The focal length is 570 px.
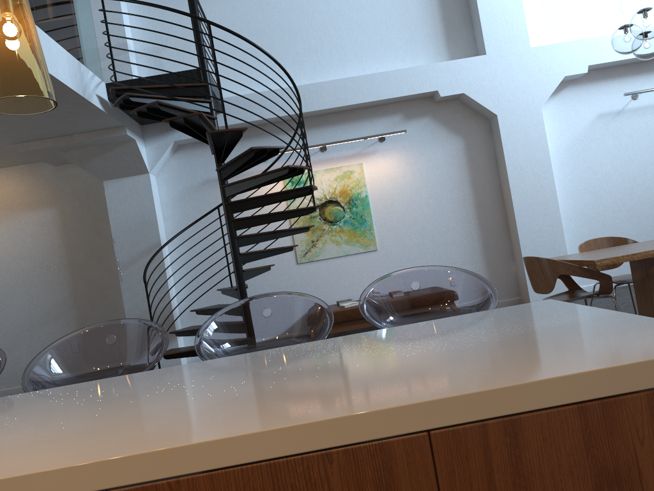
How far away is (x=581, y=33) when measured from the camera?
25.6 feet

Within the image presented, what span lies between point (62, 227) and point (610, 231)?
7.42 metres

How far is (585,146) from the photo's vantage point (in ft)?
25.5

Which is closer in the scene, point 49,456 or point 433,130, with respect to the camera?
point 49,456

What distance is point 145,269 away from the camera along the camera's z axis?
605cm

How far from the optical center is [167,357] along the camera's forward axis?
6.11 m

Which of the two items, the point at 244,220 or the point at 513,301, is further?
the point at 513,301

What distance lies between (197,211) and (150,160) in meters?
0.89

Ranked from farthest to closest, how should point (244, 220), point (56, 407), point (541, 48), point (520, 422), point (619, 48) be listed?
point (541, 48) → point (244, 220) → point (619, 48) → point (56, 407) → point (520, 422)

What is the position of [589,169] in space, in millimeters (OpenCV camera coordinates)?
(3600, -1039, 7777)

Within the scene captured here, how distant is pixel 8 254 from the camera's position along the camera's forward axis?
297 inches

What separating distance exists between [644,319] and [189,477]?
1.06 m

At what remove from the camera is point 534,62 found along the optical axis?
7.48 m

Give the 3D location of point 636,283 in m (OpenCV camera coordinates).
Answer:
(2.67, 0.33, 4.89)

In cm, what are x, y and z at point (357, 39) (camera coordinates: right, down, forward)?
(41, -281, 772)

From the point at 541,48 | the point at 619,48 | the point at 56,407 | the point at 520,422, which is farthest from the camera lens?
the point at 541,48

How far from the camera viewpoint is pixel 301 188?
19.3ft

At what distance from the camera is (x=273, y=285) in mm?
7623

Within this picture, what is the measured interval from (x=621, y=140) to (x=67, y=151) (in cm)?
729

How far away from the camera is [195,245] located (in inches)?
272

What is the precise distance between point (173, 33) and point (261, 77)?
52.0 inches

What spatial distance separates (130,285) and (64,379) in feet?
17.3

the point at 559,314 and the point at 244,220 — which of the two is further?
the point at 244,220
